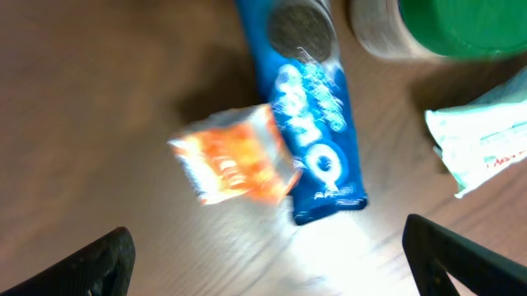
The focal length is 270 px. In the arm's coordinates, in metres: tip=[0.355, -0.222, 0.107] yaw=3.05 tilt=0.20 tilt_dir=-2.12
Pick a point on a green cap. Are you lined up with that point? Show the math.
Green cap: pixel (465, 29)
Where the gripper would land: (250, 168)
Offset right in the picture ≈ 0.098 m
Offset up in the picture ≈ 0.080 m
Picture right, in the arm's axes = (cos(yaw), sin(yaw)) = (cos(3.05), sin(3.05)) = (-0.996, 0.091)
Picture up, in the arm's axes = (-sin(yaw), cos(yaw)) = (-0.091, -0.996)
Move = offset right × picture right + offset up × picture up = 0.098 × (-0.996, 0.091) + 0.080 × (-0.091, -0.996) = (-0.105, -0.071) m
Target = tip + move = (0.355, -0.222) + (-0.105, -0.071) = (0.250, -0.293) m
Distance to move = √((-0.105)² + (-0.071)²) = 0.127 m
Lined up (within 0.02 m)? 0.127 ≥ 0.02, so no
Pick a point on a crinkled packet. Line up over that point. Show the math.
Crinkled packet: pixel (229, 149)
Where the gripper would land: (250, 168)
Offset right in the picture ≈ -0.013 m
Offset up in the picture ≈ 0.014 m
Picture right, in the arm's axes = (cos(yaw), sin(yaw)) = (cos(3.05), sin(3.05)) = (-0.996, 0.091)
Picture up, in the arm's axes = (-sin(yaw), cos(yaw)) = (-0.091, -0.996)
Move = offset right × picture right + offset up × picture up = -0.013 × (-0.996, 0.091) + 0.014 × (-0.091, -0.996) = (0.012, -0.015) m
Target = tip + move = (0.355, -0.222) + (0.012, -0.015) = (0.367, -0.237) m
Distance to move = √(0.012² + (-0.015)²) = 0.019 m
Lined up before the move (within 0.02 m)? 0.019 < 0.02, so yes
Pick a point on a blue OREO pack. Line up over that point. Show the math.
Blue OREO pack: pixel (288, 25)
Where the gripper would land: (250, 168)
Offset right in the picture ≈ 0.026 m
Offset up in the picture ≈ 0.091 m
Picture right, in the arm's axes = (cos(yaw), sin(yaw)) = (cos(3.05), sin(3.05)) = (-0.996, 0.091)
Picture up, in the arm's axes = (-sin(yaw), cos(yaw)) = (-0.091, -0.996)
Move = offset right × picture right + offset up × picture up = 0.026 × (-0.996, 0.091) + 0.091 × (-0.091, -0.996) = (-0.034, -0.088) m
Target = tip + move = (0.355, -0.222) + (-0.034, -0.088) = (0.321, -0.310) m
Distance to move = √((-0.034)² + (-0.088)²) = 0.094 m
Lined up before the move (within 0.02 m)? 0.094 ≥ 0.02, so no
